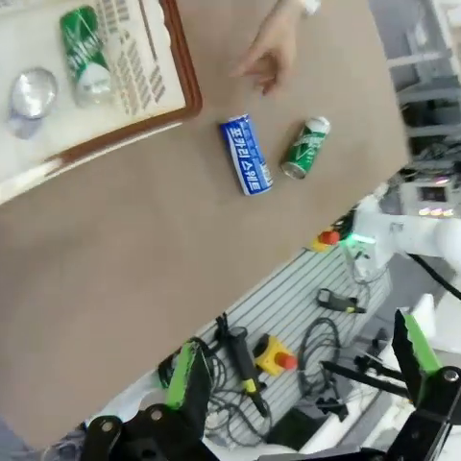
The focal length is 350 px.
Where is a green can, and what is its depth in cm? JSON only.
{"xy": [303, 146], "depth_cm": 64.6}
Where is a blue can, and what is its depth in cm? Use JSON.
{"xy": [247, 155], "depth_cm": 55.5}
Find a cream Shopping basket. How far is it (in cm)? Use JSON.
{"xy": [174, 67], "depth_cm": 29.6}
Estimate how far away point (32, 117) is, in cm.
26.1
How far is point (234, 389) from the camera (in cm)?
79.7
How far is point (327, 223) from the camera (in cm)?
77.8
